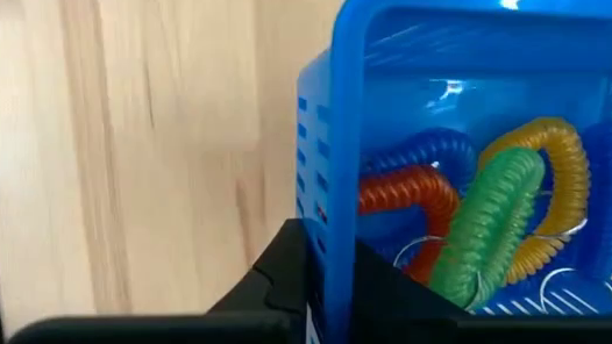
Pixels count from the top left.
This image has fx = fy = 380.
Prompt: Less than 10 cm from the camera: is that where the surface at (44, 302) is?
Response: No

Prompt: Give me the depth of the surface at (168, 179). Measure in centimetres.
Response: 22.7 cm

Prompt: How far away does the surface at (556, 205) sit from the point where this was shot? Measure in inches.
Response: 6.4 in

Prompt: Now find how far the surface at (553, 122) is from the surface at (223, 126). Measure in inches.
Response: 6.4 in

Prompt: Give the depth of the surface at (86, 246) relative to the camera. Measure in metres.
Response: 0.231 m

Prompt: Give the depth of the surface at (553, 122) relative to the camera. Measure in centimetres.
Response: 15.3 cm

